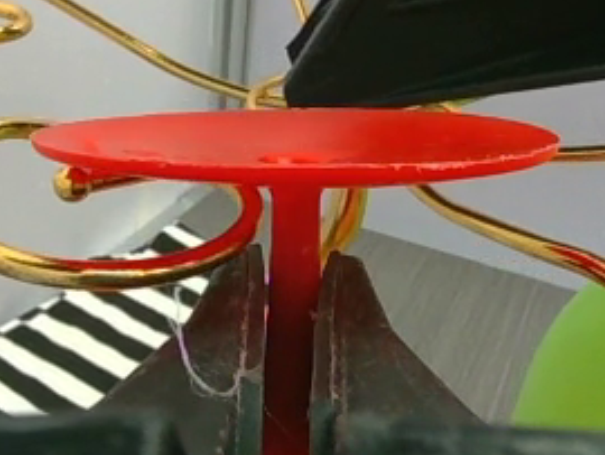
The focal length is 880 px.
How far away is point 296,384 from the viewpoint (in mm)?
117

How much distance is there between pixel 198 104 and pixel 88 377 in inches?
13.89

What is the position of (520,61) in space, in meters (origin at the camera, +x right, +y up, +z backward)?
(0.050, 0.038, -0.197)

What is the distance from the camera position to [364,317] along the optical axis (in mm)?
112

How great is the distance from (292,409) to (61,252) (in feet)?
2.062

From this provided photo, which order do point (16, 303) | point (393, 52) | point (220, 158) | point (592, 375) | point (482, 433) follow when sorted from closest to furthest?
point (482, 433) → point (220, 158) → point (393, 52) → point (592, 375) → point (16, 303)

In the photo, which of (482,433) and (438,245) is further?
(438,245)

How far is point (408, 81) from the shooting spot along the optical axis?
205mm

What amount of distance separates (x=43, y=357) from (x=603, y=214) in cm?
50.2

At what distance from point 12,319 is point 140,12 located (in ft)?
0.875

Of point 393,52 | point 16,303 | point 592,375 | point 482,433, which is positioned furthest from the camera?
point 16,303

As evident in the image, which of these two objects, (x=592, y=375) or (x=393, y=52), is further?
(x=592, y=375)

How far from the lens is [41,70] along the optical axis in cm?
62.3

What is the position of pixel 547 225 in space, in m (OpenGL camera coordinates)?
(0.230, 0.003, -0.825)

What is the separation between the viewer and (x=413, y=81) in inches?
8.06

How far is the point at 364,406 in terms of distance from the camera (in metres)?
0.085

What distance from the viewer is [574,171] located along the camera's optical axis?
79.5cm

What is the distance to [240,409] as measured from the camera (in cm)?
8.3

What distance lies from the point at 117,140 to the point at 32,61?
53.0 cm

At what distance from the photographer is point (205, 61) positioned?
83.3cm

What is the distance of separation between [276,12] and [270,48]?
0.037 meters

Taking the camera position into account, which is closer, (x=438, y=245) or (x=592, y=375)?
(x=592, y=375)

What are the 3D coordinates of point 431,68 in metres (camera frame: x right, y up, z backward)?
(0.030, 0.037, -0.202)
